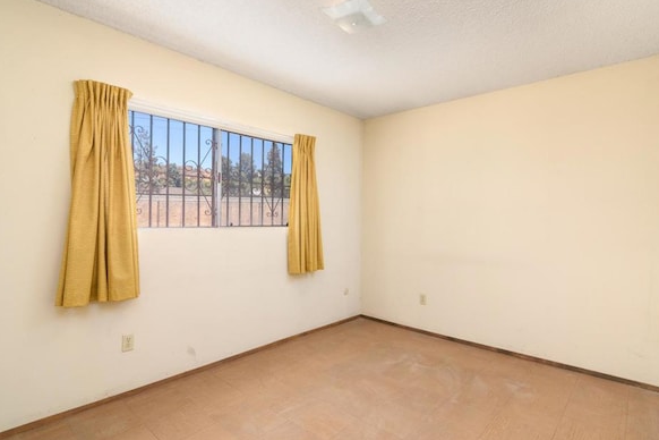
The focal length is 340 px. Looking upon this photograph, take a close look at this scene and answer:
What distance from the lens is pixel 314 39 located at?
2.36 meters

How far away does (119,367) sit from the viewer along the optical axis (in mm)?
2322

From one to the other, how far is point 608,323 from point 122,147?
3.83m

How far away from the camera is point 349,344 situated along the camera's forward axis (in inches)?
134

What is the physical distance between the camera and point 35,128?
79.1 inches

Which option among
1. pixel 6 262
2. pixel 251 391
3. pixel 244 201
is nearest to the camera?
pixel 6 262

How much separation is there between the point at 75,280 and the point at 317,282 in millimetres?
2247

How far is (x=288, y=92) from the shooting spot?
3.41m

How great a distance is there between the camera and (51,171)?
6.79 feet

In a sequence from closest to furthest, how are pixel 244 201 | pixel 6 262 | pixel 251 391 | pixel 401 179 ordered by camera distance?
1. pixel 6 262
2. pixel 251 391
3. pixel 244 201
4. pixel 401 179

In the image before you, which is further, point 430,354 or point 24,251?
point 430,354

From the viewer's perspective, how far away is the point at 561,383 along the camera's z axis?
258 centimetres

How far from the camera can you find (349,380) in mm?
2626

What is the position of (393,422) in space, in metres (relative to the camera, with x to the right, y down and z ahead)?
(0.40, 1.25, 2.08)

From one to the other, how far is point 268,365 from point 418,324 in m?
1.78

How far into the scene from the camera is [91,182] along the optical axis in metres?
2.15

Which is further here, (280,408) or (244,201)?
(244,201)

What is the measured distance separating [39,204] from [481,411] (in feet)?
10.00

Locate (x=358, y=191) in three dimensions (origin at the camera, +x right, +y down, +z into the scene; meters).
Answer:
(0.37, -0.37, 4.32)

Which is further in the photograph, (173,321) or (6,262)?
(173,321)

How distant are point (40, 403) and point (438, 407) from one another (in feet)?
8.10

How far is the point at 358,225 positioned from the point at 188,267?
2.24m

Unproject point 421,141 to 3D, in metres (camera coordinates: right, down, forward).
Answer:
(1.04, -0.89, 3.81)
